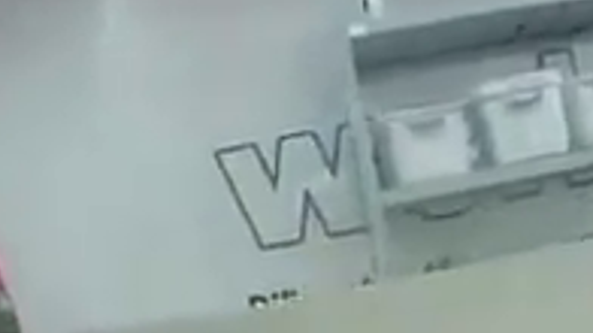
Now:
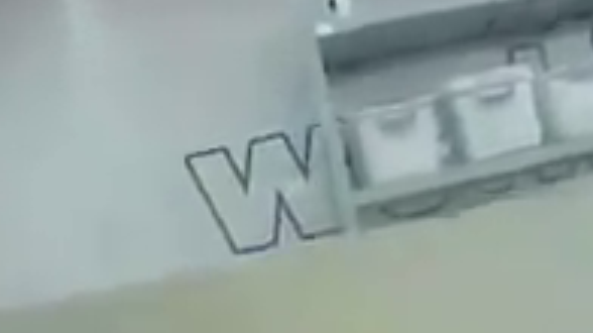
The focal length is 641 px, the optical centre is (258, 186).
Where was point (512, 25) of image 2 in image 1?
[543, 29]
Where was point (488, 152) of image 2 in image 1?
[516, 157]
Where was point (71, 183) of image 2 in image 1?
[100, 176]
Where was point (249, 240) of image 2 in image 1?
[276, 236]
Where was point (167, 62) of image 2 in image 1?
[199, 58]
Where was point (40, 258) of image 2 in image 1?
[68, 250]
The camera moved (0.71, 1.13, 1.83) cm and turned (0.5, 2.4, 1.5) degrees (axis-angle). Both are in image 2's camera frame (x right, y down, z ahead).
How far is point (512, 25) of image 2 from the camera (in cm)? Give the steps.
In image 1: (543, 29)
Lens distortion: too large to triangulate
Depth by eye: about 233.5 cm
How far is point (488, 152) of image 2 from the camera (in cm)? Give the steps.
In image 1: (516, 157)
Lens distortion: too large to triangulate
Depth by eye: about 193.1 cm
